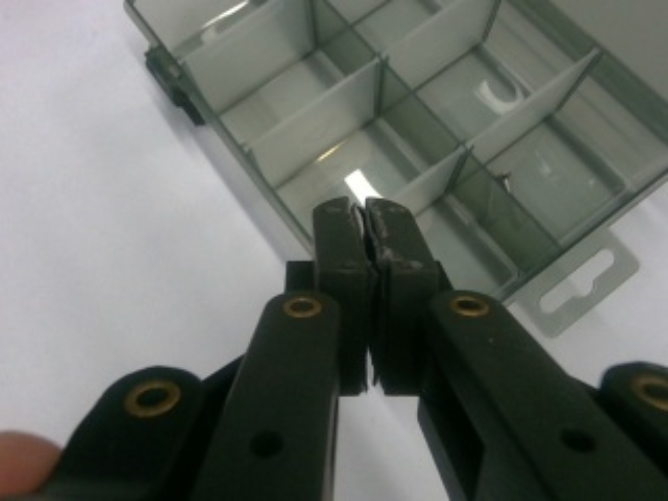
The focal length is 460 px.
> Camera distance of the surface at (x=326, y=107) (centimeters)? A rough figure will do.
18 cm
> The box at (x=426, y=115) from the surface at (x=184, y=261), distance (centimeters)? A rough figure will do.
12 cm
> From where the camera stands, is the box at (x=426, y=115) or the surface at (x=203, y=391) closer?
The surface at (x=203, y=391)
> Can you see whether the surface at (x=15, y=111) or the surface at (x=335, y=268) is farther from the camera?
The surface at (x=15, y=111)
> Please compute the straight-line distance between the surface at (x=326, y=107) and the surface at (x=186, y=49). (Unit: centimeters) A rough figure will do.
10 cm
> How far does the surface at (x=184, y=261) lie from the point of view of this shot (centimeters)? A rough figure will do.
20 cm
